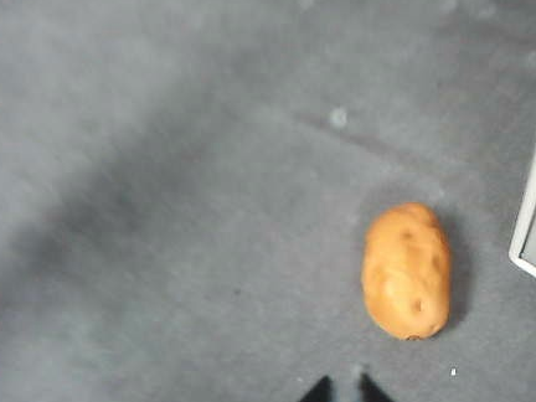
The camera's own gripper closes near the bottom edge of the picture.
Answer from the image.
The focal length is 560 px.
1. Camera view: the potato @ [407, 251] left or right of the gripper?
right
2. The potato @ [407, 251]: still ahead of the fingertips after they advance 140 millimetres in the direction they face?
Yep.
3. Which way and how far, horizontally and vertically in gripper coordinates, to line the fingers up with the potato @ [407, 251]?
37 millimetres right; 39 millimetres down.
